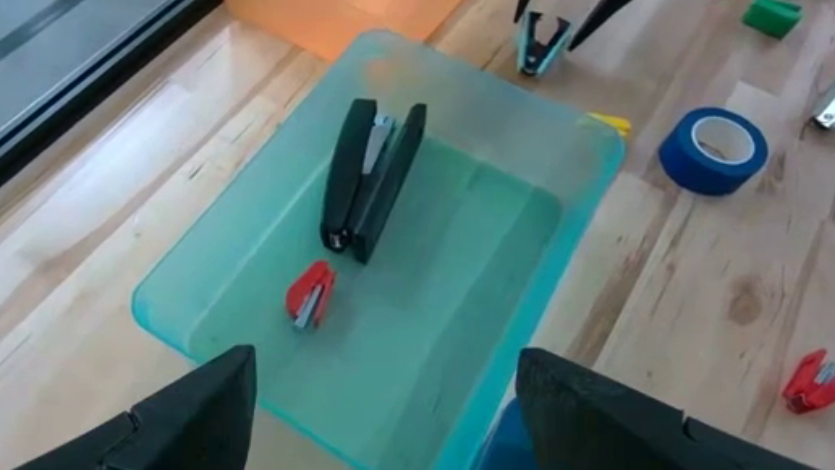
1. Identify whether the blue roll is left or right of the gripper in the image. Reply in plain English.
Relative to the end effector, the blue roll falls on the right.
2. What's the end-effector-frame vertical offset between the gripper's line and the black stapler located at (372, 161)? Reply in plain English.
In the gripper's frame, the black stapler located at (372, 161) sits relative to its pointing line, up or down, at 1.6cm up.
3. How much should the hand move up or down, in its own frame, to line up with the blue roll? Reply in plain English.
The TCP, moving up or down in the tool frame to center on the blue roll, needs to go 2.1cm up.
